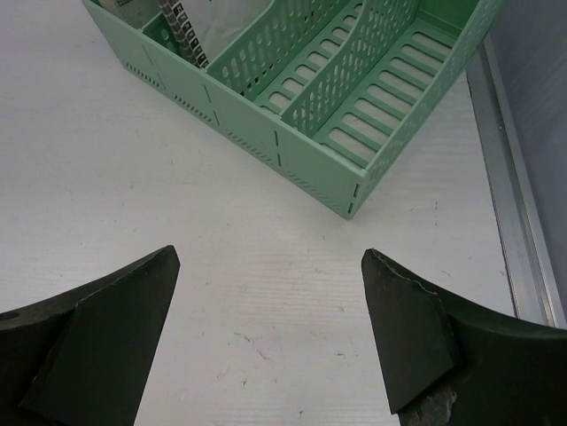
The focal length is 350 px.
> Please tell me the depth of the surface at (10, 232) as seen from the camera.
13.6 in
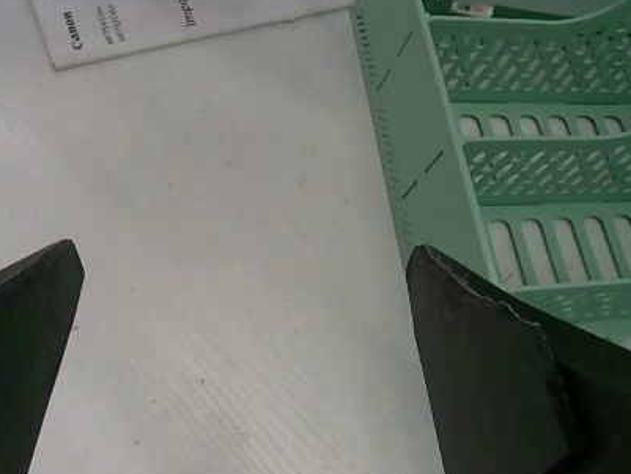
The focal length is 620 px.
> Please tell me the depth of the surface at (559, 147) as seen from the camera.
13.5 in
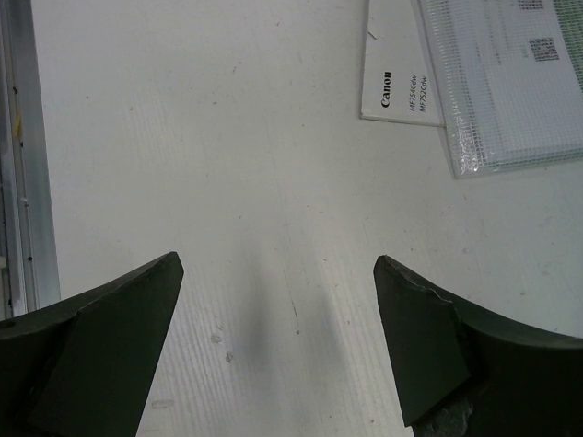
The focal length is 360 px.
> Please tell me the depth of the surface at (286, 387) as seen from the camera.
9.2 in
